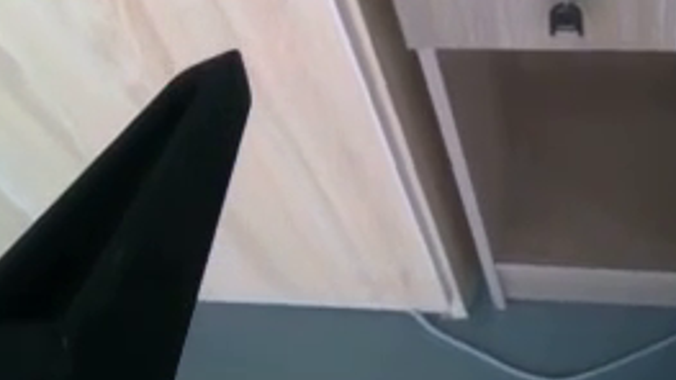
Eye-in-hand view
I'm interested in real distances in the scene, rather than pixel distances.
Straight-line distance, pixel x=618, y=329 to pixel x=607, y=83? A rough figure will do. Tell me briefly. Answer: Looks like 302 millimetres.
Any idea how far pixel x=240, y=342 is from pixel x=366, y=311? A rough figure will do. Tell me briefly. Answer: About 159 millimetres, straight-line.
If you measured from the camera, would pixel x=286, y=181 or pixel x=618, y=329 be closer? Answer in a sentence. Answer: Pixel x=286, y=181 is closer to the camera.
